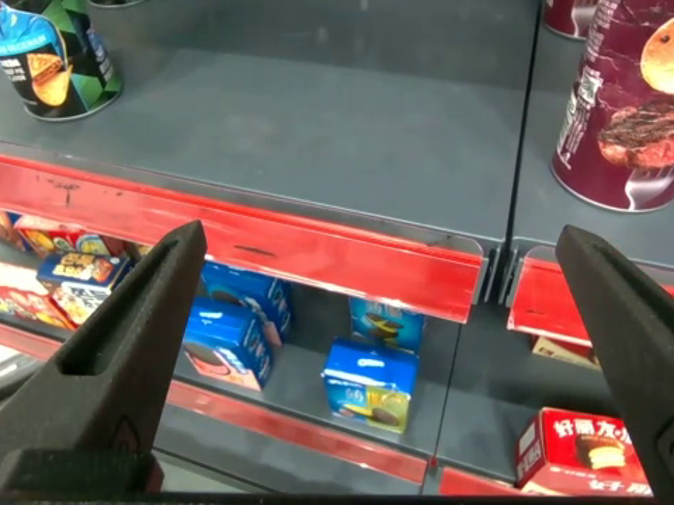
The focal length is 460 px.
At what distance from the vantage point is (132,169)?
0.930 ft

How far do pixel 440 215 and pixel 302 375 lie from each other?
16.11 inches

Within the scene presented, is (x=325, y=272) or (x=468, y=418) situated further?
(x=468, y=418)

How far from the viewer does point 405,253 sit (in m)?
0.241

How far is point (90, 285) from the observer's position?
0.569 m

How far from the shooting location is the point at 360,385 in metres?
0.474

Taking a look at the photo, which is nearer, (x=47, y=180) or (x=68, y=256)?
(x=47, y=180)

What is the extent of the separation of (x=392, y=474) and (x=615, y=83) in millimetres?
537

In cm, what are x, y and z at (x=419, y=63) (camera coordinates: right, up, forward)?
(5.9, 13.5, 32.5)

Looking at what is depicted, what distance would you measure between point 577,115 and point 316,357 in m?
0.462

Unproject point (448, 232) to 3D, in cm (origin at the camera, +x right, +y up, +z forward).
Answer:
(5.7, 1.0, 23.2)

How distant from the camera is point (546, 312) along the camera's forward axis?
22.7 centimetres

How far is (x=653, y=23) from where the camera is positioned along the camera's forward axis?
0.167m

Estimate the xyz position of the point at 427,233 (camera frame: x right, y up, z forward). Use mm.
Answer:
(47, 10, 235)

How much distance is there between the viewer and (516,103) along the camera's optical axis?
0.289 meters

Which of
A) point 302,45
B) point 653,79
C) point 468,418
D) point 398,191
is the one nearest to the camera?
point 653,79

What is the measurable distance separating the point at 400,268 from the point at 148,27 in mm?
323

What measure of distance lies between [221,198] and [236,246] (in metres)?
0.031

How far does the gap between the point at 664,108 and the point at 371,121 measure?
0.158 meters

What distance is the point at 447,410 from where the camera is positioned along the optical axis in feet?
1.803

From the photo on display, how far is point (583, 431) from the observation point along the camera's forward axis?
0.435 meters

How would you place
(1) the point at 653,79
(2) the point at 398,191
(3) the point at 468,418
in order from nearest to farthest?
(1) the point at 653,79, (2) the point at 398,191, (3) the point at 468,418

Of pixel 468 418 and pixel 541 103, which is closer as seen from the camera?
pixel 541 103
